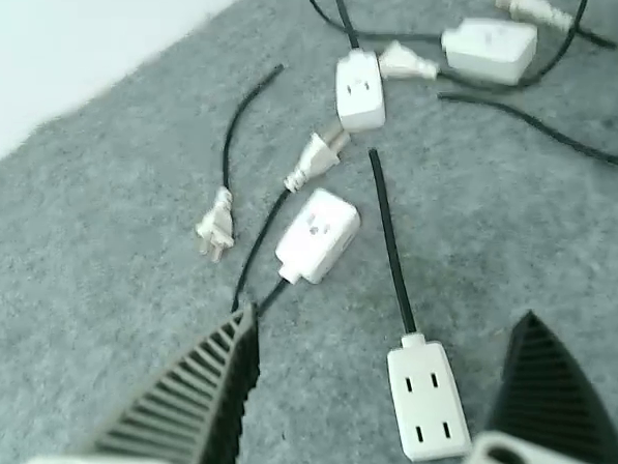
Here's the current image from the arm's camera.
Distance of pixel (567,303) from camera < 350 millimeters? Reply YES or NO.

YES.

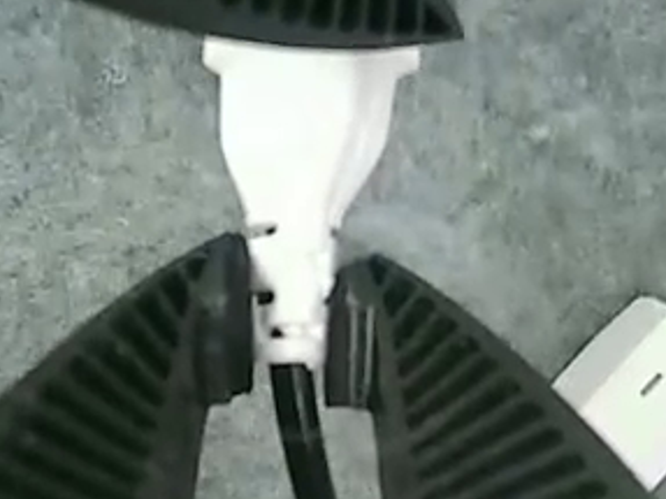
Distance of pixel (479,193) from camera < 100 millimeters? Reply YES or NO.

NO.

